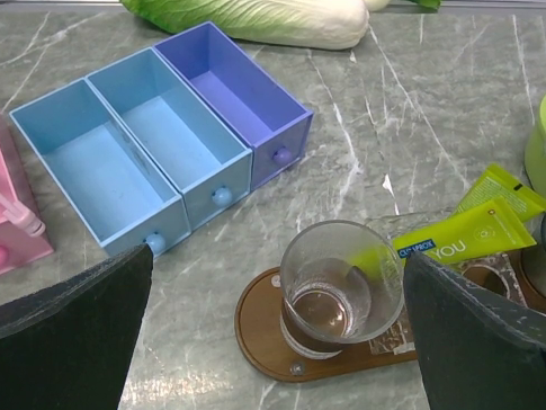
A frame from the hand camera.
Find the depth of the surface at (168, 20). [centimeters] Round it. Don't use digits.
Fifty-four centimetres
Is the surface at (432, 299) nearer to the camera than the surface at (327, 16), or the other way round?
The surface at (432, 299)
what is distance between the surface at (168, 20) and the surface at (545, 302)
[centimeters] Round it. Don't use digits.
Fifty centimetres
